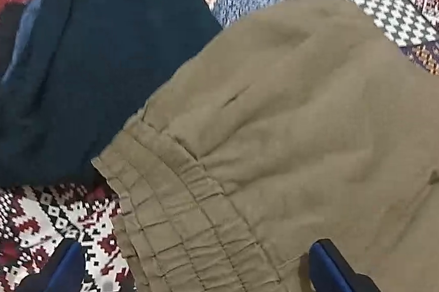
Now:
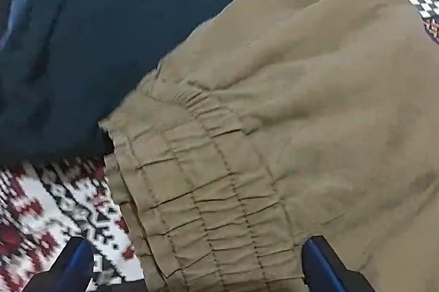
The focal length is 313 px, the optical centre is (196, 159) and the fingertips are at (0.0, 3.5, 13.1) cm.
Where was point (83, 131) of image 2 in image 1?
[77, 160]
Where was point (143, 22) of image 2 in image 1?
[134, 59]
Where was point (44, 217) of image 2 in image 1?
[40, 234]
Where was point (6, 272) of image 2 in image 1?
[4, 279]
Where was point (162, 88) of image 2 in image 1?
[147, 132]
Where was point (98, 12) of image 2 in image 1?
[93, 49]
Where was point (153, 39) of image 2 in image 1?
[143, 76]
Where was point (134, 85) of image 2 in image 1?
[122, 123]
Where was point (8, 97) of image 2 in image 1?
[11, 127]
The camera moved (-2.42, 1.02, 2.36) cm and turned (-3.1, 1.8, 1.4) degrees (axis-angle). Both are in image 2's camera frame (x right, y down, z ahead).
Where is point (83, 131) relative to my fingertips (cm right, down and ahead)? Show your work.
Same point in image 1: (77, 160)
Lens distortion: too large to triangulate
Depth by eye ≈ 21.0 cm
Right of the camera ≈ -7.9 cm
Down from the camera ≈ -2.0 cm
From the fingertips = (right, down, depth) - fingertips = (-7.9, -2.0, 21.0) - (0.0, 3.5, 13.1) = (-7.9, -5.5, 7.9) cm
If I closed now, would that point be between the fingertips? no
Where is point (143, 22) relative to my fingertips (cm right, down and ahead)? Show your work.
Same point in image 1: (134, 59)
Lens distortion: noticeable, but triangulation still works here
Without the rotation = (134, 59) rotated by (3.1, -1.8, -1.4) degrees = (120, 41)
Disparity in x = 120 - 143 = -23 px
Pixels from centre = 120 - 196 = -76 px
Depth = (focal length × move right - pixels from centre × move ahead) / disparity = (313 × (-2.42) - (-76) × 2.36) / (-23) = (-757.46 - (-179.36)) / (-23) = -578.1 / (-23) = 25.1 cm
Right of the camera ≈ -4.6 cm
Down from the camera ≈ -12.0 cm
From the fingertips = (right, down, depth) - fingertips = (-4.6, -12.0, 25.1) - (0.0, 3.5, 13.1) = (-4.6, -15.5, 12.0) cm
If I closed now, would that point be between the fingertips? no
